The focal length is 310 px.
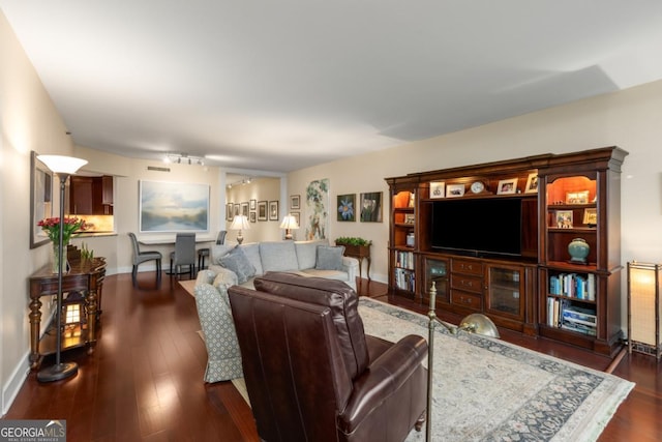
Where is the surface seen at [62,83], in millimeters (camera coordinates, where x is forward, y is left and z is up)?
(3049, 2665, 1366)

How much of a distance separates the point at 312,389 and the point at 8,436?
1.84 m

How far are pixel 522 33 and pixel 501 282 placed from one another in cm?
266

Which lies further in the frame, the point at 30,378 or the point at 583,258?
the point at 583,258

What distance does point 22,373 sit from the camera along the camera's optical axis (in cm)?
240

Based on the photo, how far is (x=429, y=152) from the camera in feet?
16.7

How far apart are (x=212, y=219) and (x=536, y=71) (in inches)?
282

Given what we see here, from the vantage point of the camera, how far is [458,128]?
4.51 metres

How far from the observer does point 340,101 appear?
3496 millimetres

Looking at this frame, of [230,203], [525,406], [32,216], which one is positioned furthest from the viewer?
[230,203]

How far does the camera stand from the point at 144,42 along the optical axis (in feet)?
7.66

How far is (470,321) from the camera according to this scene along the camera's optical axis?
1228 millimetres

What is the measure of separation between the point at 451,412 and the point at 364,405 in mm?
1113

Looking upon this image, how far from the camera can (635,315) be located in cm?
296

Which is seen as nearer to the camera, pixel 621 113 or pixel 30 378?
pixel 30 378

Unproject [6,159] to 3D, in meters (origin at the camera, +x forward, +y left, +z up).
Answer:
(2.11, 2.23, 0.42)

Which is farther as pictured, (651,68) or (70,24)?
(651,68)

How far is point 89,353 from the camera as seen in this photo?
2.89 meters

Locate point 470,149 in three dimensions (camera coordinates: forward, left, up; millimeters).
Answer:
(4535, -2054, 1054)

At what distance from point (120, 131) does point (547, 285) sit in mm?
6135

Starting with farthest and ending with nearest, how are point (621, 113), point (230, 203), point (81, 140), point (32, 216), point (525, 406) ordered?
point (230, 203), point (81, 140), point (621, 113), point (32, 216), point (525, 406)

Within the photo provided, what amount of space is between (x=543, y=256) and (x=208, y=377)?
3.52 m

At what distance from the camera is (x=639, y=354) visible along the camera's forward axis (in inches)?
116
